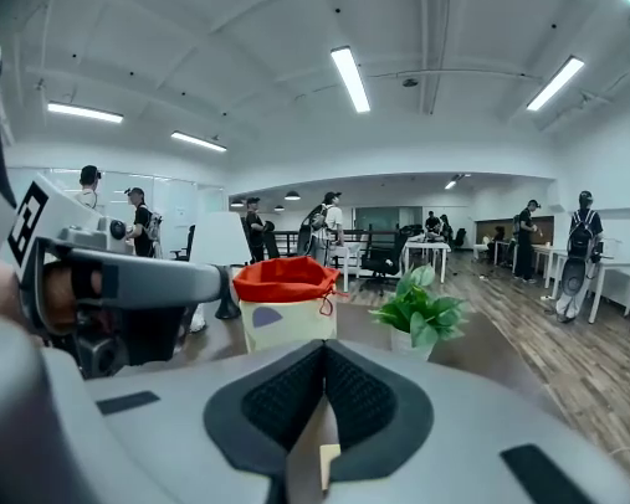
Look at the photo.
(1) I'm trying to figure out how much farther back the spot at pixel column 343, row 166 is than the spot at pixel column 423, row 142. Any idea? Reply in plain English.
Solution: 2.6 feet more distance.
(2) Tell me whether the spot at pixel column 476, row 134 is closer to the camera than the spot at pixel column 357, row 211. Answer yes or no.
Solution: Yes
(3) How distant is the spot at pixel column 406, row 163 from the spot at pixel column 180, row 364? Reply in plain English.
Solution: Best guess: 13.5 feet.
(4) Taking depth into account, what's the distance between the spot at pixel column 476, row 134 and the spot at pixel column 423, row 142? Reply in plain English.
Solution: roughly 3.6 feet
